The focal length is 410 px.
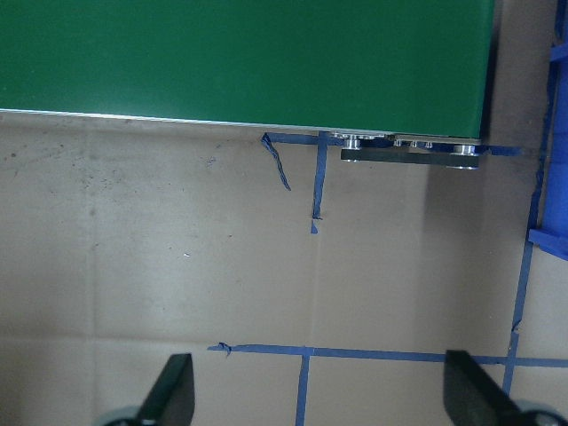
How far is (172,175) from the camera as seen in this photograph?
0.447 m

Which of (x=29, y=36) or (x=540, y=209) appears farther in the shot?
(x=540, y=209)

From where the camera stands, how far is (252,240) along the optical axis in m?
0.458

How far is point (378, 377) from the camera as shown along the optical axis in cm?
48.1

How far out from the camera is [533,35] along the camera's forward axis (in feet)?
1.401

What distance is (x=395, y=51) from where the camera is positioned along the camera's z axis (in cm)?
36.4

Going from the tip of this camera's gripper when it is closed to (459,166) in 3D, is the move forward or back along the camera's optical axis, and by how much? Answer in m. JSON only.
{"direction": "forward", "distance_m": 0.215}

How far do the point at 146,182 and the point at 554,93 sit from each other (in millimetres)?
445

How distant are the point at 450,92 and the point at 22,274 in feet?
1.592

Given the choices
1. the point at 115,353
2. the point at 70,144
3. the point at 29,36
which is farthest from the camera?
the point at 115,353

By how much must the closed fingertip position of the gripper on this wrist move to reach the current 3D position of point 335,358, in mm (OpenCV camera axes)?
(46, 111, 318)

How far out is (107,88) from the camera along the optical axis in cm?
36.6

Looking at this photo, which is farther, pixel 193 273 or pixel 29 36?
pixel 193 273

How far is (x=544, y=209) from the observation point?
17.77 inches

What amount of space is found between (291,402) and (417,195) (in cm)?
28.0

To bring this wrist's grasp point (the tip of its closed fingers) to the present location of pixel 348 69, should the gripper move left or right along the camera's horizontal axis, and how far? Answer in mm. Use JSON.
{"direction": "right", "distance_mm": 44}

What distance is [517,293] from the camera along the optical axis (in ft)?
1.536

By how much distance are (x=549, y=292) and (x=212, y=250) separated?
1.264 feet

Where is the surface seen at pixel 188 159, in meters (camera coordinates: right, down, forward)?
(-0.105, -0.058, 0.444)

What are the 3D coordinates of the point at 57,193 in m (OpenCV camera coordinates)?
(-0.249, -0.021, 0.448)

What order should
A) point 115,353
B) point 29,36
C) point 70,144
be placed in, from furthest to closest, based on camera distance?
1. point 115,353
2. point 70,144
3. point 29,36

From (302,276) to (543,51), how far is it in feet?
1.148

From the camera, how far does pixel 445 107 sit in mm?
370

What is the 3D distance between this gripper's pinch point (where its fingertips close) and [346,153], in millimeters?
271

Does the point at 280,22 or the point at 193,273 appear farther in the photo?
the point at 193,273

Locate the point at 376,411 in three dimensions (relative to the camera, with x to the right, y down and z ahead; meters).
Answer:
(0.107, 0.235, 0.488)

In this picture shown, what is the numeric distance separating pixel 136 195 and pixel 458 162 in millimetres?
329
